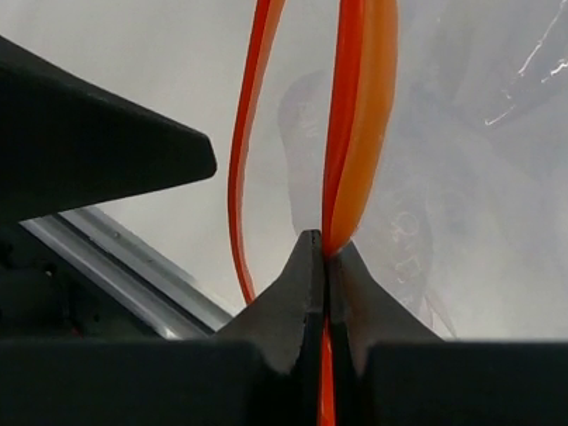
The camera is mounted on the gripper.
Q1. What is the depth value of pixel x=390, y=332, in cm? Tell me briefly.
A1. Looking through the camera, pixel x=390, y=332 is about 8.2 centimetres away.

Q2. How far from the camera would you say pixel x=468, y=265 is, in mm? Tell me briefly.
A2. The camera is separated from pixel x=468, y=265 by 309 millimetres.

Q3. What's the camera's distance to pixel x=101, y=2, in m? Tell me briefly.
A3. In camera coordinates, pixel x=101, y=2 has a depth of 0.409 metres.

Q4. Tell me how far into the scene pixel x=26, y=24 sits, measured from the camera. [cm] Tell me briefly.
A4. Measured from the camera, pixel x=26, y=24 is 44.4 centimetres away.

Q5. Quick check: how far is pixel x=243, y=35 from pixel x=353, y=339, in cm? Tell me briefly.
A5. A string stretched from pixel x=243, y=35 to pixel x=353, y=339 would measure 31.2 centimetres.

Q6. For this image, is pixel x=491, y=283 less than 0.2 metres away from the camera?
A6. no

